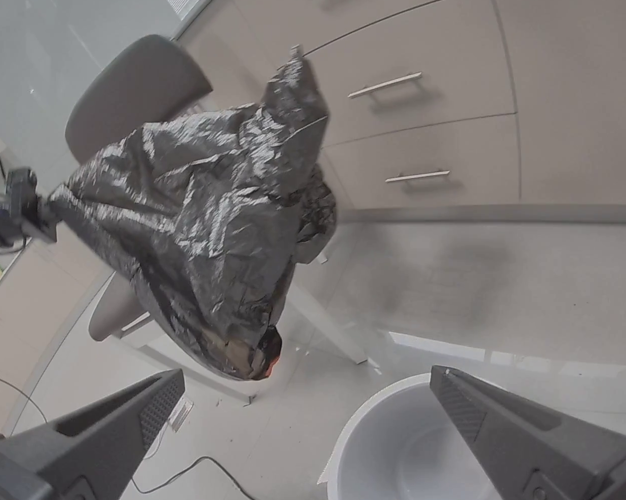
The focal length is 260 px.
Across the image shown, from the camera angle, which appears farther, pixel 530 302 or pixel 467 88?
pixel 530 302

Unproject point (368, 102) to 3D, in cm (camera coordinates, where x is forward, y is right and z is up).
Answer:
(49.1, 11.8, 30.6)

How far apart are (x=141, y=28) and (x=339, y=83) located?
118.6 centimetres

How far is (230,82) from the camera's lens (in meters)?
0.58

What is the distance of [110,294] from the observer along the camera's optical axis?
38.0 centimetres

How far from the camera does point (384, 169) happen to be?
2.020ft

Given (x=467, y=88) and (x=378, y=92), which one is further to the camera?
(x=378, y=92)

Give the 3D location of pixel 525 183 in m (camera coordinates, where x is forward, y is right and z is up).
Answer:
(0.454, 0.455, 0.139)

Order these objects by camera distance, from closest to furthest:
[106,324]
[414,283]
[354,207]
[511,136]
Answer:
[106,324], [511,136], [414,283], [354,207]

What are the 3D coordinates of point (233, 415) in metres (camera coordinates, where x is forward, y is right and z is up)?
(0.615, -0.210, -0.448)

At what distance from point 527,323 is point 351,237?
1.886 ft

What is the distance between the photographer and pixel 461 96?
1.288 feet

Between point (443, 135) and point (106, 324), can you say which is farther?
point (443, 135)

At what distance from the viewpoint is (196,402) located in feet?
2.29

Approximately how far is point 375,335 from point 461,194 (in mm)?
395

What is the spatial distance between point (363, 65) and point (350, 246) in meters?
0.54

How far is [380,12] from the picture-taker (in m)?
0.33

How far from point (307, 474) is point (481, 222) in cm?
75.4

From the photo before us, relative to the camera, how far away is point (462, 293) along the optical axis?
55.9 centimetres

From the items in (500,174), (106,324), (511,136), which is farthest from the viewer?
(500,174)

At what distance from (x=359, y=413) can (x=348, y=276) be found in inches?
20.19

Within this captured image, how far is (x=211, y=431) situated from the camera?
1.975 feet

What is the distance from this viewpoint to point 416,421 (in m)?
0.34
